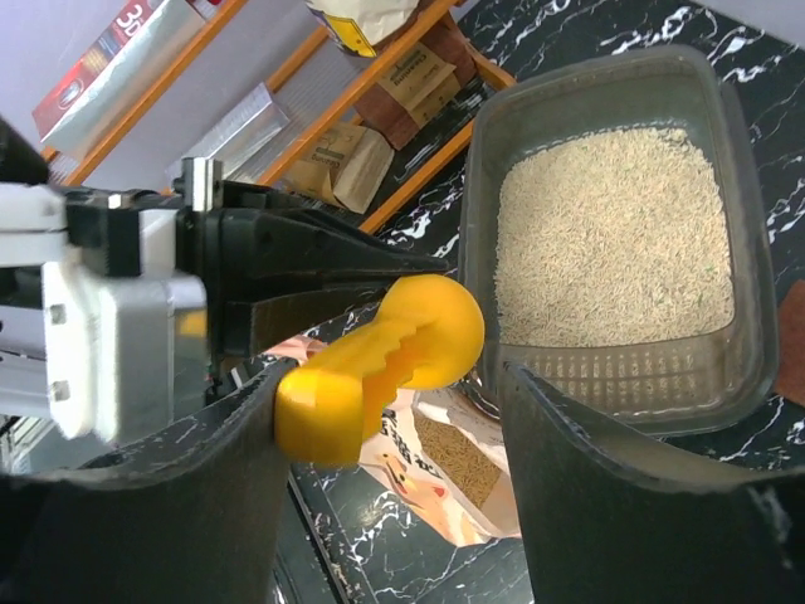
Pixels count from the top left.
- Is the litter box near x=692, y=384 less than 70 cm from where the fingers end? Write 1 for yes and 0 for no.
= 1
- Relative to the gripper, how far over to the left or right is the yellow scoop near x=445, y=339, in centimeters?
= right 1.7
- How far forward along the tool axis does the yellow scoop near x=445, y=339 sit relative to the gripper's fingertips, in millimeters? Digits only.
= 31
